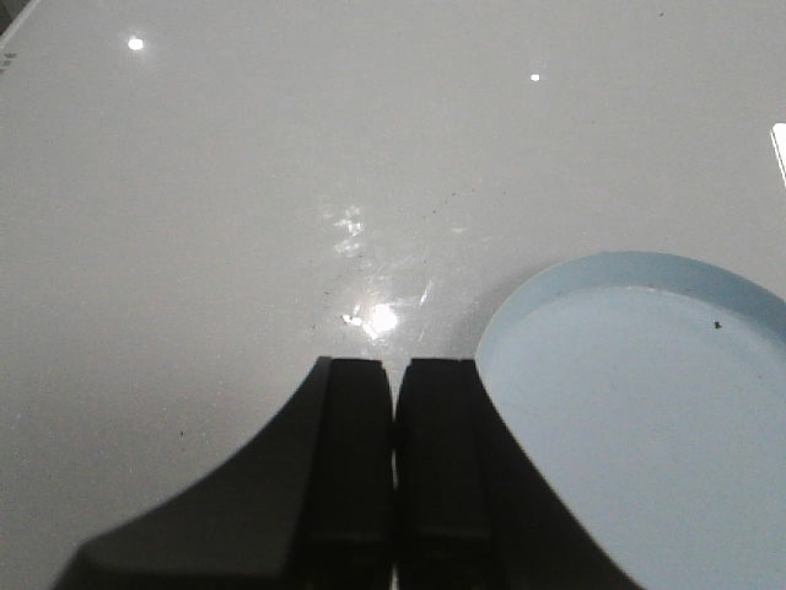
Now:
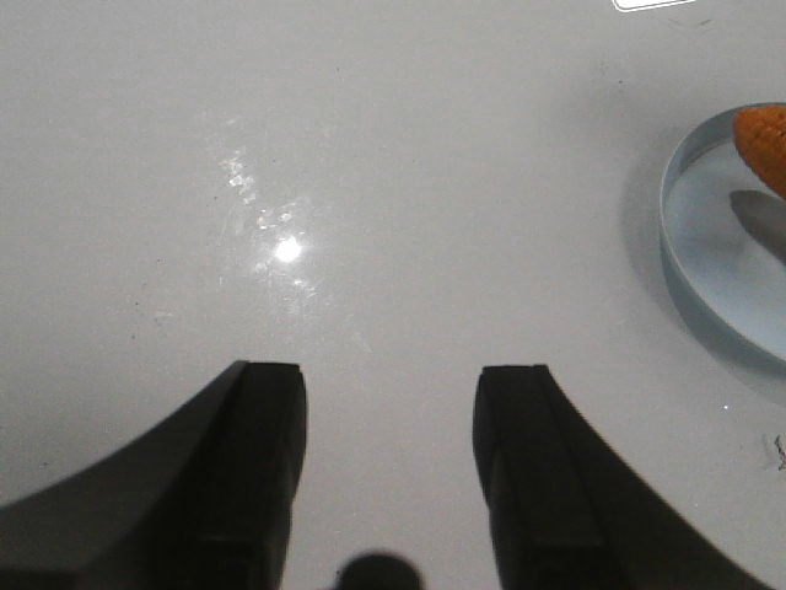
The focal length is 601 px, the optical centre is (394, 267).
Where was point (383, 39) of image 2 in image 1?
[646, 106]
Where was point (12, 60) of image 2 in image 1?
[269, 32]
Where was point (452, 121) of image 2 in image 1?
[715, 207]
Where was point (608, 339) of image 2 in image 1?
out of view
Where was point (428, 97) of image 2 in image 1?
[689, 175]
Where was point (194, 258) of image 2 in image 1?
[396, 263]
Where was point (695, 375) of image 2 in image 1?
out of view
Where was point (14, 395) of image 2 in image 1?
[174, 342]
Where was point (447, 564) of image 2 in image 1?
out of view
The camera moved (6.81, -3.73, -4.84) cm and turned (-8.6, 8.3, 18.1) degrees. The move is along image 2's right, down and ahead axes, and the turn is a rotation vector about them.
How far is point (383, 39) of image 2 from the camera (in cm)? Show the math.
Match in image 1: (646, 106)
Lens distortion: small
With the camera's turn undone = (646, 106) rotated by (8.6, -8.3, -18.1) degrees = (486, -45)
Parallax in x = 486 - 383 = 103 px
Pixels from centre = 486 - 394 = 92 px
Depth = (focal length × move right - pixels from centre × move ahead) / parallax = (601 × 6.81 - 92 × (-4.84)) / 103 = (4092.81 - (-445.28)) / 103 = 4538.09 / 103 = 44.1 cm
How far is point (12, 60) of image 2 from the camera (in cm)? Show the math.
Match in image 1: (269, 32)
Lens distortion: small
With the camera's turn undone = (269, 32) rotated by (8.6, -8.3, -18.1) degrees = (71, -21)
Parallax in y = -21 - 60 = -81 px
Pixels from centre = -21 - 267 = -288 px
Depth = (focal length × move down - pixels from centre × move ahead) / parallax = (601 × (-3.73) - (-288) × (-4.84)) / (-81) = (-2241.73 - 1393.92) / (-81) = -3635.65 / (-81) = 44.9 cm
